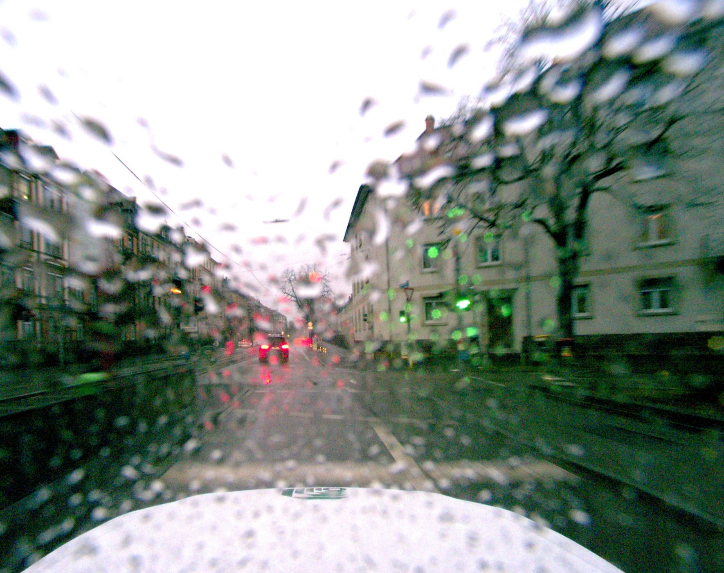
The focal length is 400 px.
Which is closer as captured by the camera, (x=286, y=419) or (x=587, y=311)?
(x=286, y=419)

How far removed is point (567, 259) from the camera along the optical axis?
2154cm

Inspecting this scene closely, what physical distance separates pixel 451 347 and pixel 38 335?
31.7 m

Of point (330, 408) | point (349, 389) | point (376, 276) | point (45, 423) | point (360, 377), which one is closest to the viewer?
point (45, 423)

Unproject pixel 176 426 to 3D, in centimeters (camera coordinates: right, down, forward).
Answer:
(-304, 224, 589)

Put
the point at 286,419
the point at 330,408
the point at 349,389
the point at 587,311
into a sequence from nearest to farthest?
the point at 286,419 < the point at 330,408 < the point at 349,389 < the point at 587,311

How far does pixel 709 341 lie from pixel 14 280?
41344 mm

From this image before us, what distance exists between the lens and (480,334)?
74.2ft

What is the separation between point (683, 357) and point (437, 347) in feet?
33.6

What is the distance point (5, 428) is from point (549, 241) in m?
22.9

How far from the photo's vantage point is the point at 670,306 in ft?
64.5

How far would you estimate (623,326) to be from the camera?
2015 centimetres

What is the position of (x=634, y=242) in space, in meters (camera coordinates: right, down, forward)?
(12.12, -1.80, 20.38)

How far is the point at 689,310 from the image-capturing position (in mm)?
19098

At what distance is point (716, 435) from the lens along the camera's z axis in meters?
5.78

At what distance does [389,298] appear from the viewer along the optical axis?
78.7 feet

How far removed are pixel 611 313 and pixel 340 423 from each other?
17.9 meters

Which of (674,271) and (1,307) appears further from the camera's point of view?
(1,307)

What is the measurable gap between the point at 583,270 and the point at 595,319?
243 cm

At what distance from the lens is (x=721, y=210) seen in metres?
19.0

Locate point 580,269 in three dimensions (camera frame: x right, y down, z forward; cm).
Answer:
(875, -57, 1795)

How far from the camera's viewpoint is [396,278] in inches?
952

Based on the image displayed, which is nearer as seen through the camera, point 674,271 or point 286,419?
point 286,419
